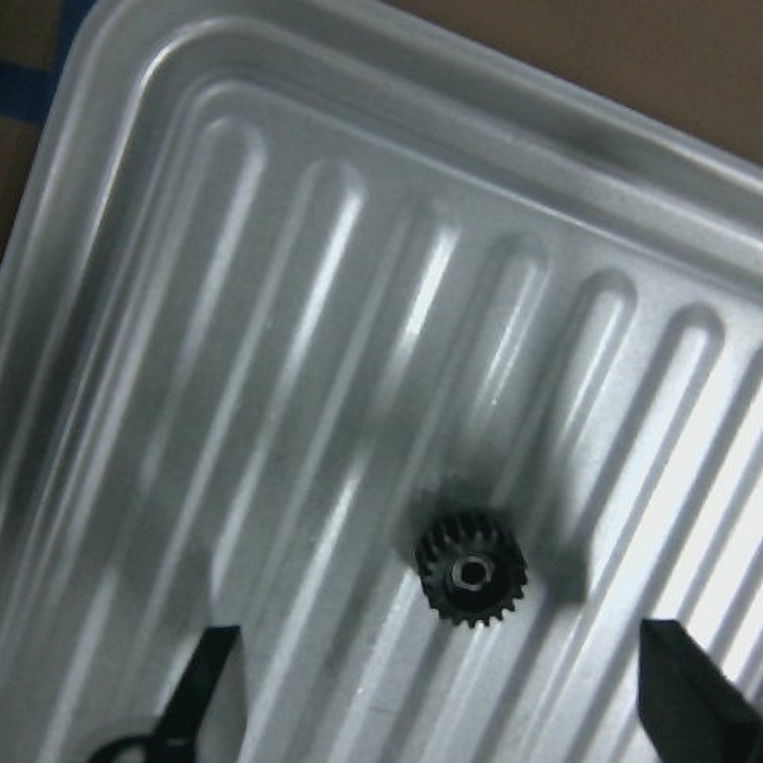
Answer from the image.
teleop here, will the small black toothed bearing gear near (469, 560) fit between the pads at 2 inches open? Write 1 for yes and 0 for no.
1
